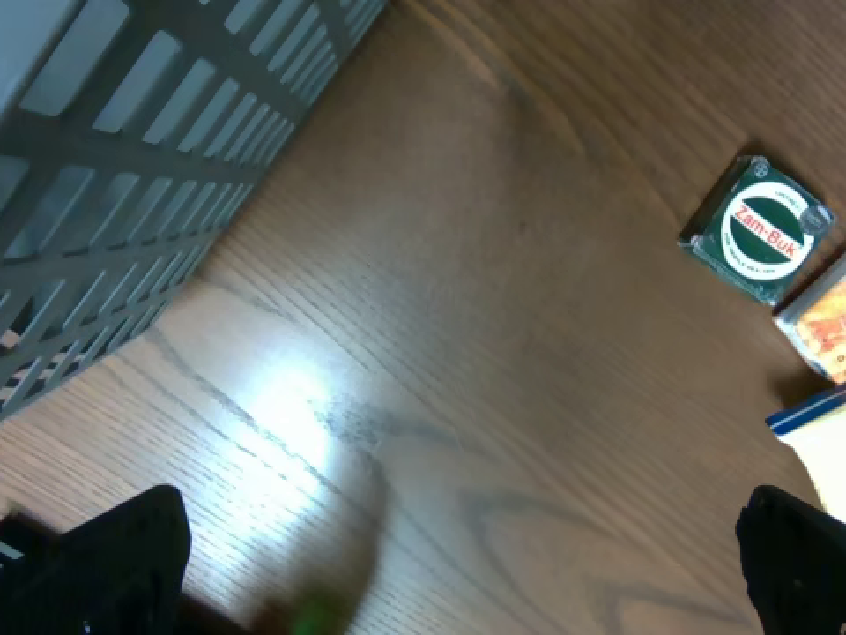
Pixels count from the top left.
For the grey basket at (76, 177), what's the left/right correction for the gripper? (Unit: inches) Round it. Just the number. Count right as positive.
-4
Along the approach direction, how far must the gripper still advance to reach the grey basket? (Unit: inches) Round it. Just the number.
3
